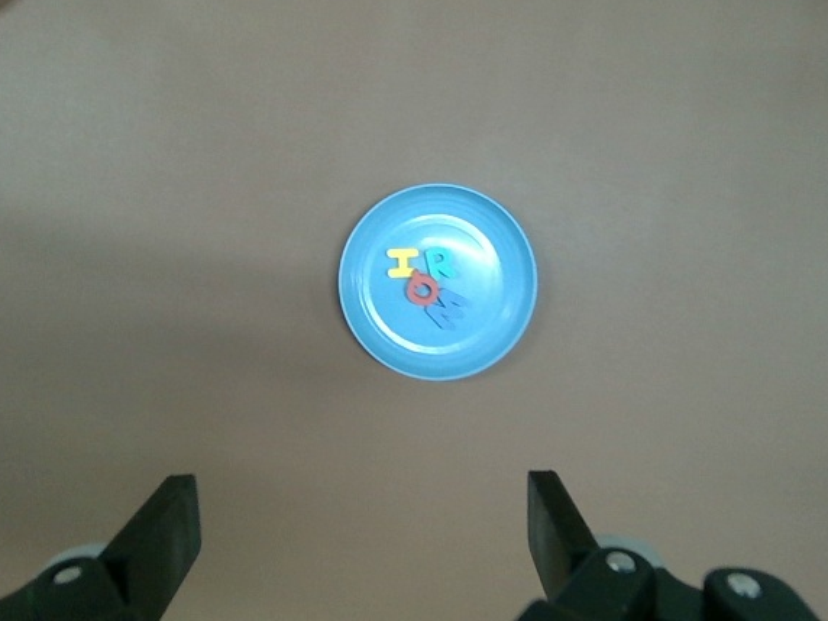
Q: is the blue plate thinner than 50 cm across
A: Yes
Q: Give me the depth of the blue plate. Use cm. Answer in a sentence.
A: The distance from the camera to the blue plate is 57 cm.
